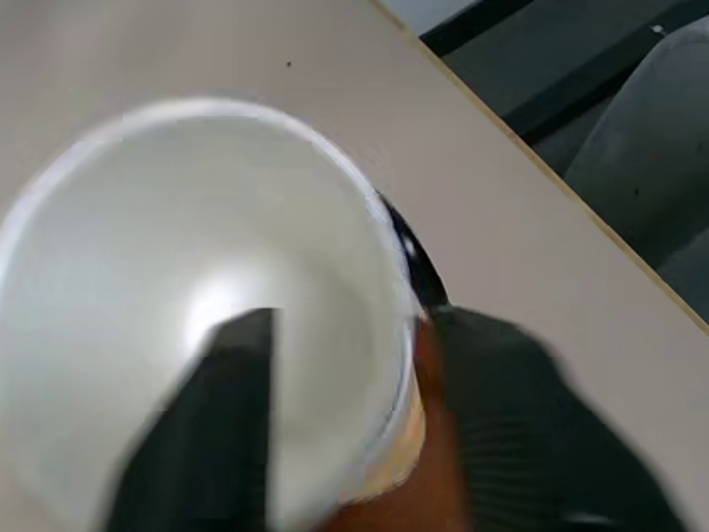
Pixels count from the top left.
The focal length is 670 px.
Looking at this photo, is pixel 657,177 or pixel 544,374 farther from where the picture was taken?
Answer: pixel 657,177
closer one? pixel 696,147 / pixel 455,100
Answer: pixel 455,100
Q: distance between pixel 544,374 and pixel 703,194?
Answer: 0.406 metres
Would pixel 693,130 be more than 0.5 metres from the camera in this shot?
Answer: no
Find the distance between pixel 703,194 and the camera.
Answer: 0.435 metres
